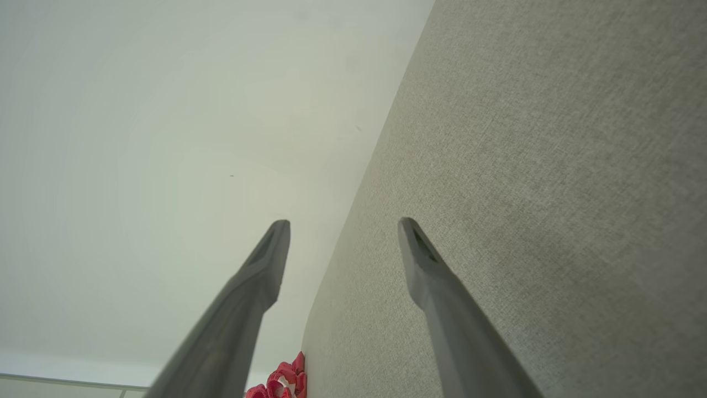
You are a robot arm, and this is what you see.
- what is distance of the spot at pixel [175, 150] to the camera
Report lengths in cm. Leave out the unit.
= 59.3
- What distance separates the red garment at [281, 381] from the camera (cm)? Leave out the unit.
= 50.3
- Which one is more in the foreground, the spot at pixel [575, 251] or the spot at pixel [321, 15]?
= spot at pixel [575, 251]
- Please determine how far apart the spot at pixel [636, 44] and the red garment at [281, 381] are. Report lengths in cm. Leave out the unit.
= 60.4
